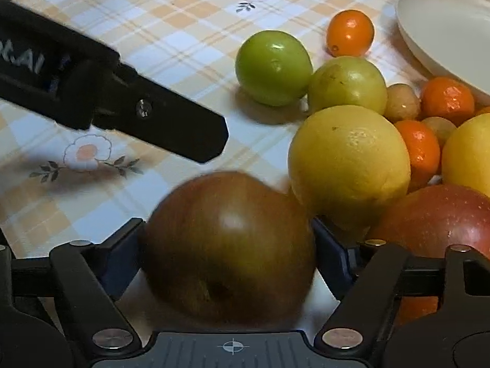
Jaw opening for the green fruit @ x=273, y=67? (Unit: inches) Answer: Looks like 1.8 inches.
What is the depth value of the green fruit @ x=273, y=67? (Unit: inches) Answer: That's 8.7 inches.
